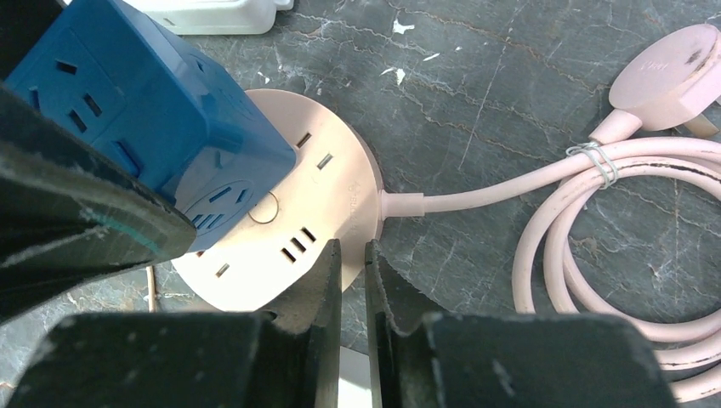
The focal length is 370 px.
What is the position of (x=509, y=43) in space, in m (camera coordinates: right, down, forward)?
(0.071, -0.076, 0.172)

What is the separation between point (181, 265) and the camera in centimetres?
16.5

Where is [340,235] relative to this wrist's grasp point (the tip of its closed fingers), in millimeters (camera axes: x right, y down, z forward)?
(-6, -4, 3)

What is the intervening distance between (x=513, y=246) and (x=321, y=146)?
0.317 feet

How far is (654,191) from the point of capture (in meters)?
0.154

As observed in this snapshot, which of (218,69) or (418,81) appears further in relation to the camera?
(418,81)

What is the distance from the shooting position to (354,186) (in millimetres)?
153

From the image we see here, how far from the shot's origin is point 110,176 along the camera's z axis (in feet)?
0.234

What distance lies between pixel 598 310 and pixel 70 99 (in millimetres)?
198

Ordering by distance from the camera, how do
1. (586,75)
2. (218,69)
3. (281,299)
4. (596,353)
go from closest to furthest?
(596,353)
(281,299)
(218,69)
(586,75)

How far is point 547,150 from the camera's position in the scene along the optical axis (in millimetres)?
165

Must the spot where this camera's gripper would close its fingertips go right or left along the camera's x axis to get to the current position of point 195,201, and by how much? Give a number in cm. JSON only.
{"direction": "left", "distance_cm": 4.8}

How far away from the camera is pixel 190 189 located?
4.06 inches

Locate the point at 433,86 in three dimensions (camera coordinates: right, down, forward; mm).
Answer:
(36, -58, 179)

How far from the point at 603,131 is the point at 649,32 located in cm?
5.1

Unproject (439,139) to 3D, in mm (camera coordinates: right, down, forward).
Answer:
(39, -31, 176)

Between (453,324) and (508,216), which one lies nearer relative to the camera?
(453,324)

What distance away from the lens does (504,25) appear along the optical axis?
0.173 metres

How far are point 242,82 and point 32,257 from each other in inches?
5.98

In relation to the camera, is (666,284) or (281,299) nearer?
(281,299)

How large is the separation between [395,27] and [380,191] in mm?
87

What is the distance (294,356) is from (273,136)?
0.104 meters

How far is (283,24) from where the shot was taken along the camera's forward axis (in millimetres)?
199

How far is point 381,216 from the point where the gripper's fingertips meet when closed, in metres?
0.020

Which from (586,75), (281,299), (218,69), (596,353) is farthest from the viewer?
(586,75)

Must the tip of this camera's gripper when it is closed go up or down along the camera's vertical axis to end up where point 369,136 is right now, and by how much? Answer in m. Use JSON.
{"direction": "up", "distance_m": 0.051}

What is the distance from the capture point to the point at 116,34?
97mm
